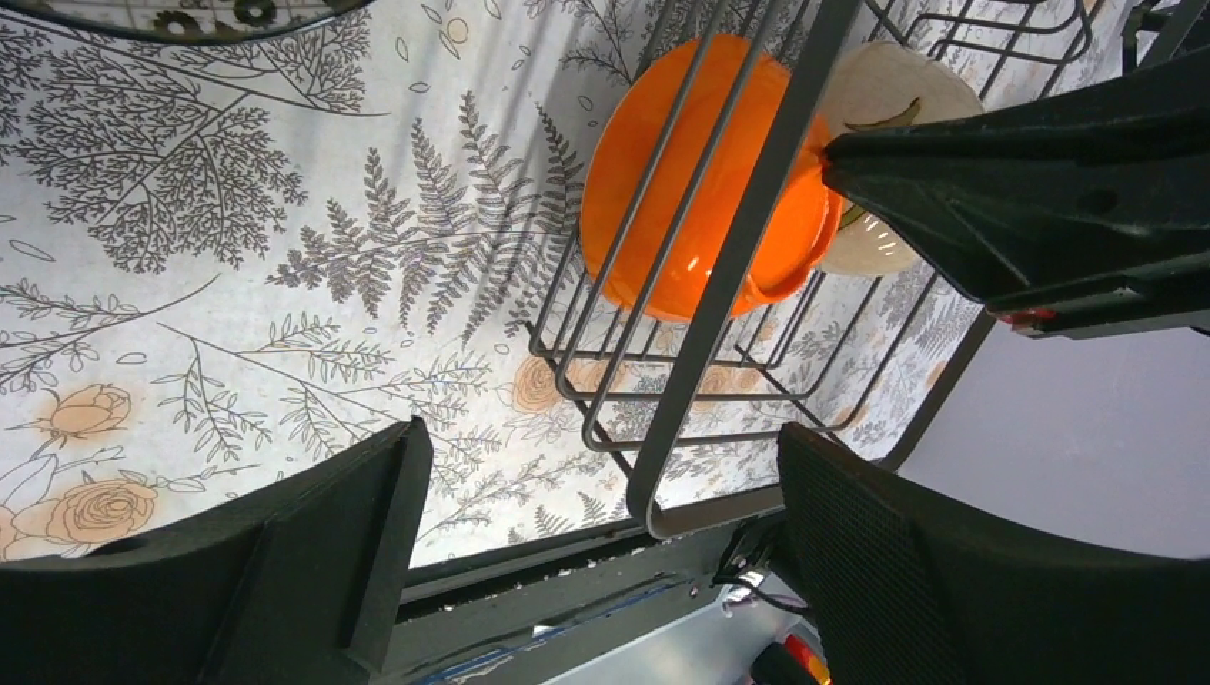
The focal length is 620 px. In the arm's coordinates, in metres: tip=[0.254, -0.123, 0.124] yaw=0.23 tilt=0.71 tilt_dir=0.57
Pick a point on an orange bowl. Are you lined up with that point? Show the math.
Orange bowl: pixel (804, 220)
Going straight down, the gripper lands at: (400, 250)
Error right in the picture ≈ 0.121 m
Error up in the picture ≈ 0.007 m
Picture right, in the arm's axes = (cos(yaw), sin(yaw)) = (cos(0.23), sin(0.23)) = (0.974, 0.228)
Picture up, in the arm's axes = (-sin(yaw), cos(yaw)) = (-0.228, 0.974)
Move = error right × picture right + error up × picture up = 0.121 × (0.974, 0.228) + 0.007 × (-0.228, 0.974) = (0.116, 0.034) m
Target = tip + move = (0.254, -0.123) + (0.116, 0.034) = (0.370, -0.089) m
Distance to move = √(0.116² + 0.034²) = 0.121 m
Lined up (within 0.02 m)? 0.121 ≥ 0.02, so no
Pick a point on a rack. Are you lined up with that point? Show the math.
Rack: pixel (951, 34)
Going straight down, the gripper lands at: (400, 250)
Error right in the picture ≈ 0.354 m
Error up in the picture ≈ 0.034 m
Picture right, in the arm's axes = (cos(yaw), sin(yaw)) = (cos(0.23), sin(0.23)) = (0.974, 0.228)
Picture up, in the arm's axes = (-sin(yaw), cos(yaw)) = (-0.228, 0.974)
Move = error right × picture right + error up × picture up = 0.354 × (0.974, 0.228) + 0.034 × (-0.228, 0.974) = (0.337, 0.114) m
Target = tip + move = (0.254, -0.123) + (0.337, 0.114) = (0.591, -0.009) m
Distance to move = √(0.337² + 0.114²) = 0.356 m
Lined up (within 0.02 m)? 0.356 ≥ 0.02, so no
